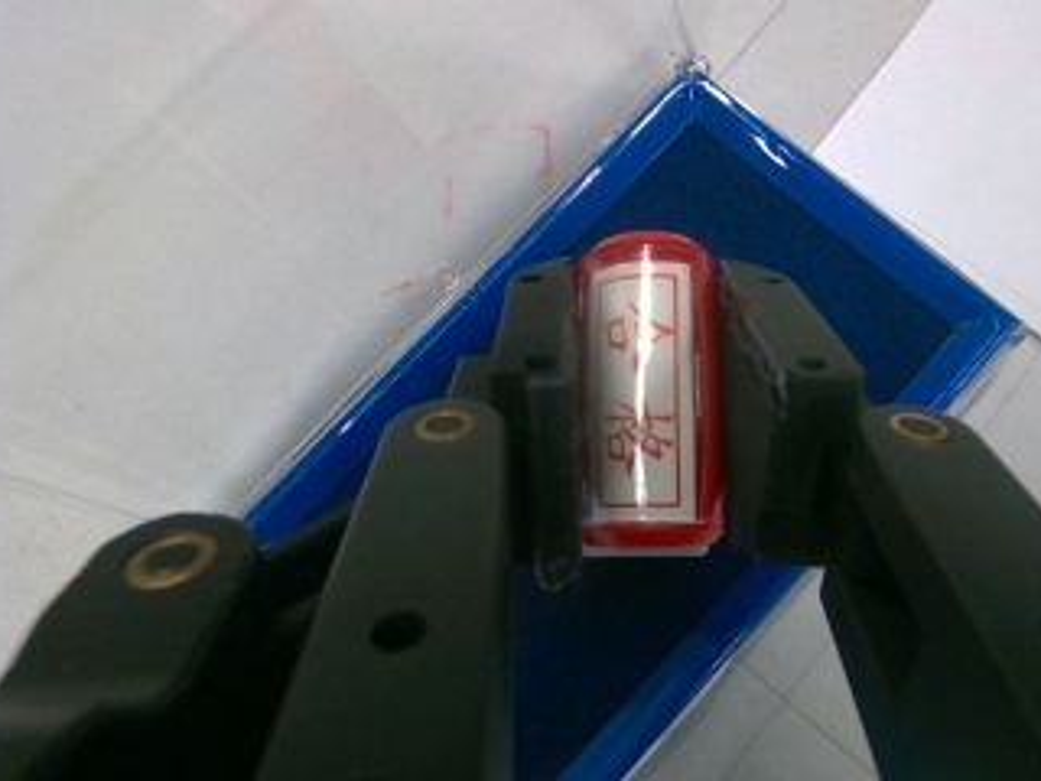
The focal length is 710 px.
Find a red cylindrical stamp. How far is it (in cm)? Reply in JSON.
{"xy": [645, 274], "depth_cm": 10.7}
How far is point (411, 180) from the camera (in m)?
0.163
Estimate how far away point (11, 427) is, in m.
0.157
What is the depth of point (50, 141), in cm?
17.1
